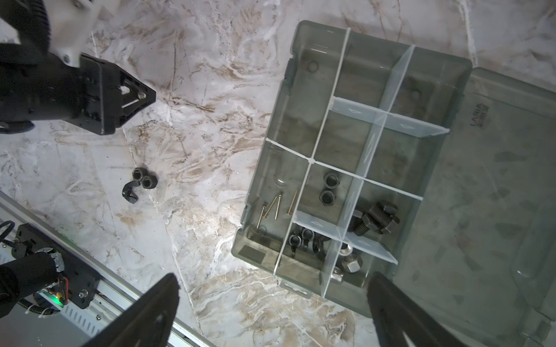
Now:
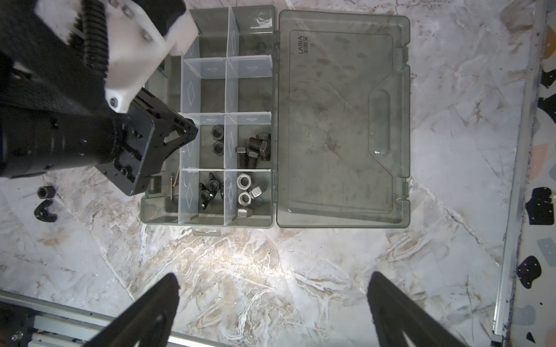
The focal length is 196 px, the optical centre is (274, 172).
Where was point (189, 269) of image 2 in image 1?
[255, 302]
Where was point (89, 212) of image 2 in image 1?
[169, 207]
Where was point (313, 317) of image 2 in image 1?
out of view
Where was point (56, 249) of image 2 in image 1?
[131, 229]
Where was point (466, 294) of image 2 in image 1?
out of view
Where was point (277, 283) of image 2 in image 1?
out of view
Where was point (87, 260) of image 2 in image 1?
[157, 251]
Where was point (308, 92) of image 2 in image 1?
[456, 170]
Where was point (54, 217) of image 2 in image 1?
[134, 198]
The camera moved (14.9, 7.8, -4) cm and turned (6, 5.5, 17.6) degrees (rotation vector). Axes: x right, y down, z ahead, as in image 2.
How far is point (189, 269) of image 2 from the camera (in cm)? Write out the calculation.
Same point in image 1: (255, 302)
Lens distortion: small, but non-square pixels can throw off triangulation
Depth ~ 33.0 cm
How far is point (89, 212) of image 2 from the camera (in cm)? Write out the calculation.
Same point in image 1: (169, 207)
Lens distortion: small
Corrected for the turn = (169, 207) rotated by (-6, -5.5, -17.6) degrees = (160, 267)
Shift in x = 160 - 89 = 71 px
Pixels from centre = 160 - 274 = -114 px
Depth = (focal length * move right - pixels from centre * move ahead) / shift = (196 * 14.9 - (-114) * (-4)) / 71 = (2920.4 - 456) / 71 = 2464.4 / 71 = 34.7 cm
